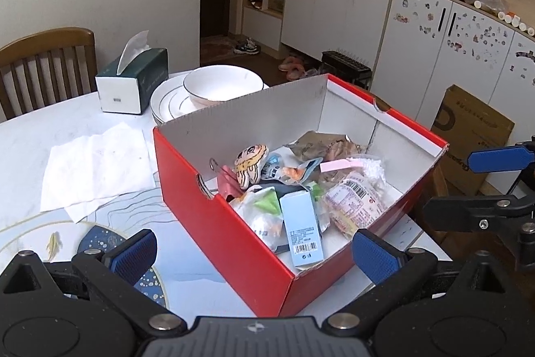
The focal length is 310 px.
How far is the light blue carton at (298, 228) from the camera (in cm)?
30.1
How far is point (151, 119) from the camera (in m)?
0.50
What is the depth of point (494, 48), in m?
1.19
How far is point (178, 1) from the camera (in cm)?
115.6
